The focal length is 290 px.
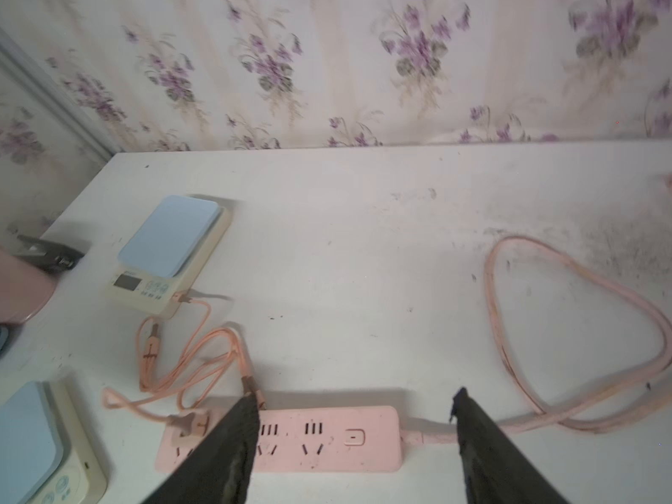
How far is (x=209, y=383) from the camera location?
0.33m

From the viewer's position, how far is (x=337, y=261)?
37.4 centimetres

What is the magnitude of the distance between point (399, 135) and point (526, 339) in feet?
1.16

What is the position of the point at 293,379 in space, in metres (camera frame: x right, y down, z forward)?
(-0.044, 0.126, 0.308)

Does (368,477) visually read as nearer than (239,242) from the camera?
Yes

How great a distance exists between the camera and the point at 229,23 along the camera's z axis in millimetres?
434

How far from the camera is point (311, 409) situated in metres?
0.26

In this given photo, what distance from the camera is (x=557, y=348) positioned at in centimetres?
25.3

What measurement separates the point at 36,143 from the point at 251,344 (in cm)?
68.5

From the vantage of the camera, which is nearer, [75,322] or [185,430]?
[185,430]

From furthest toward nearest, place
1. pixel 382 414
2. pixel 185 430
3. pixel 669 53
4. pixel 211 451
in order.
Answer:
pixel 669 53 > pixel 185 430 > pixel 382 414 > pixel 211 451

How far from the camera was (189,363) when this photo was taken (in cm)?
35.5

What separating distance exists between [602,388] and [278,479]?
0.29m

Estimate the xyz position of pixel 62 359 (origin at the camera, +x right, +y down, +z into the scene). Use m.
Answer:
(-0.374, 0.138, 0.413)

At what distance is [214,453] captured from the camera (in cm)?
7.3

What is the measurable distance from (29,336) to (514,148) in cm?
76.3

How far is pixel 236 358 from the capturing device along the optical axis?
0.34 metres
